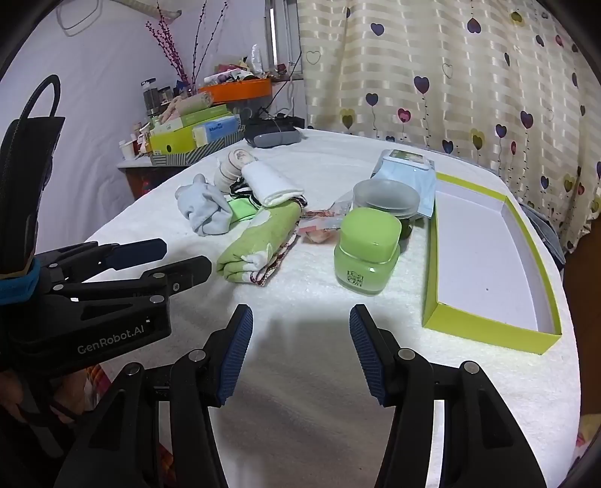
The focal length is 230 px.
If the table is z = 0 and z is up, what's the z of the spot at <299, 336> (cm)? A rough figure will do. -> 0
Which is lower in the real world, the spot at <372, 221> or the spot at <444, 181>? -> spot at <444, 181>
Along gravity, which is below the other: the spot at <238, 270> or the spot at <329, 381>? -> spot at <329, 381>
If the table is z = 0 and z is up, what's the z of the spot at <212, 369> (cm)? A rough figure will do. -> 9
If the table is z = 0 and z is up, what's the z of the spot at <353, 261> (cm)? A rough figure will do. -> 3
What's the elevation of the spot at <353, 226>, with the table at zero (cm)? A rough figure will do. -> 6
